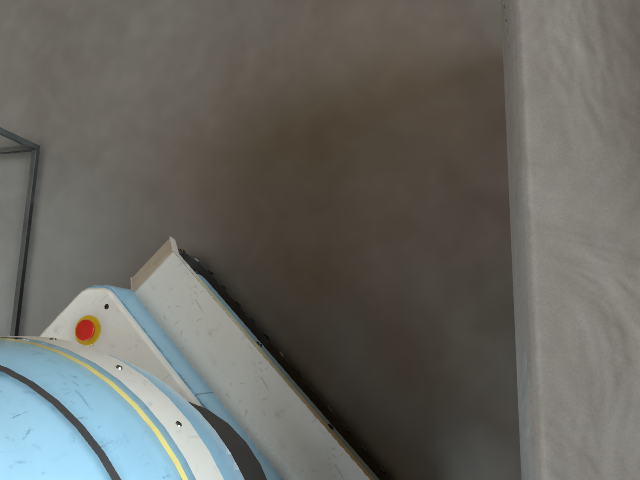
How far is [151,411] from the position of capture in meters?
0.53

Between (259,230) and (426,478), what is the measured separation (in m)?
0.52

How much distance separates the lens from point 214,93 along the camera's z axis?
119.4cm

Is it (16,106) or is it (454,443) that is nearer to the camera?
(454,443)

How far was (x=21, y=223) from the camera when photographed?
4.163ft

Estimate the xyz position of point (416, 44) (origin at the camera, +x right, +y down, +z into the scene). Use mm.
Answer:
(180, -365, 1091)

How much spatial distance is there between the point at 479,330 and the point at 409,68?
49.3 centimetres

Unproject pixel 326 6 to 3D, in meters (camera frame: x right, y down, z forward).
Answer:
(0.013, -0.463, 1.159)

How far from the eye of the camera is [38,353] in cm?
54.4

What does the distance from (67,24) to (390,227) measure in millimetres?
899

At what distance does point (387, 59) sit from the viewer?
3.613 ft

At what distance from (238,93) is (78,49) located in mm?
426

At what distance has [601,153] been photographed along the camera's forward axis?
562mm

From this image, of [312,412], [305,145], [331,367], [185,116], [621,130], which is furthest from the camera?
[185,116]

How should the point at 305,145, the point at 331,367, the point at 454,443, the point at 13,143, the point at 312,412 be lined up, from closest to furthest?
1. the point at 312,412
2. the point at 454,443
3. the point at 331,367
4. the point at 305,145
5. the point at 13,143

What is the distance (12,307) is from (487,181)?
99.4 cm

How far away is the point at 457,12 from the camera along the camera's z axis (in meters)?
1.08

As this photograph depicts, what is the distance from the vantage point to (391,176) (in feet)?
3.46

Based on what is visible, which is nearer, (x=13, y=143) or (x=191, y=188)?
(x=191, y=188)

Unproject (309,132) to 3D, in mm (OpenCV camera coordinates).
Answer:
(-20, -205, 1118)

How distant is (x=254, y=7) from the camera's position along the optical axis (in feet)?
3.96

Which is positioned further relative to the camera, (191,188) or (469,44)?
(191,188)

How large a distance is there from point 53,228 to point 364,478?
0.83m
